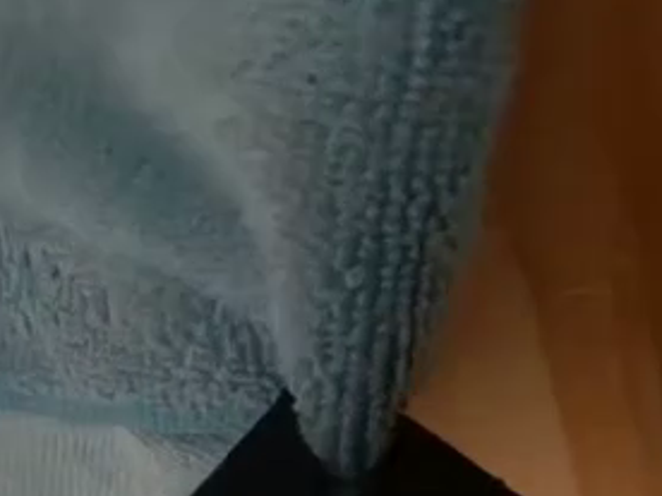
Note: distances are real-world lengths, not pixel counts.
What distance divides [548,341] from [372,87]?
3.9cm

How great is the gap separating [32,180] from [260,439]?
2.44 inches

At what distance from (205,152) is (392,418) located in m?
0.043

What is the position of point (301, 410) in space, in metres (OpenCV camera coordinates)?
(-0.004, 0.021, 0.098)

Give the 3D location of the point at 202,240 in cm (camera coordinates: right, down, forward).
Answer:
(-1.9, -0.1, 11.1)

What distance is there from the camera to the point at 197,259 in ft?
0.370

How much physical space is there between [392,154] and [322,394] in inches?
1.22

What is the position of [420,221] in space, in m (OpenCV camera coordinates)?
(0.011, -0.003, 0.095)

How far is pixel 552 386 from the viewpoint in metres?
0.103

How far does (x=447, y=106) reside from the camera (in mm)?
90

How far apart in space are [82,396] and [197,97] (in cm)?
6.0

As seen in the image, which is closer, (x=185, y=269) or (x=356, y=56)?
(x=356, y=56)

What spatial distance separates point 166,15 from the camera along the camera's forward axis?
100mm

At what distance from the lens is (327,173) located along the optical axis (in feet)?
0.316

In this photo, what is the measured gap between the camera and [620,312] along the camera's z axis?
9.4 cm

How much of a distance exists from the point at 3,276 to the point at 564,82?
0.095 meters

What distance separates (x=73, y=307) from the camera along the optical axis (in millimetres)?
125

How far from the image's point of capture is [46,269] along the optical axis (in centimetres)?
12.5

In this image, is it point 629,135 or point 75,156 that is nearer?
point 629,135

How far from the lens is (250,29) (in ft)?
0.310
